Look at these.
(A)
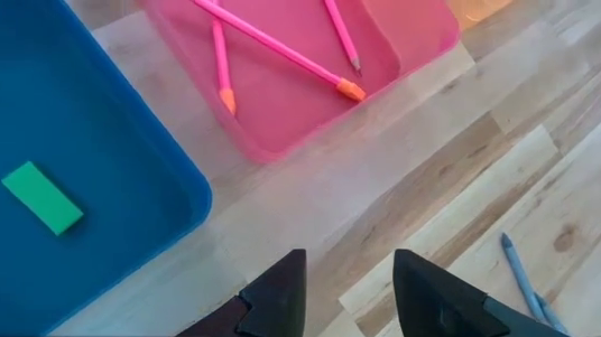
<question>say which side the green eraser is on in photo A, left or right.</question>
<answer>left</answer>
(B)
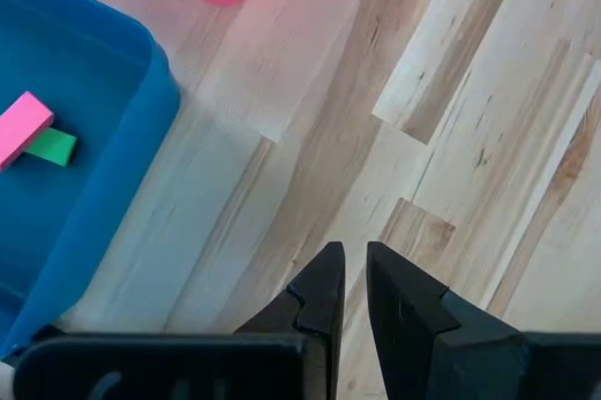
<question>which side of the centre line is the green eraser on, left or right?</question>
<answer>left</answer>
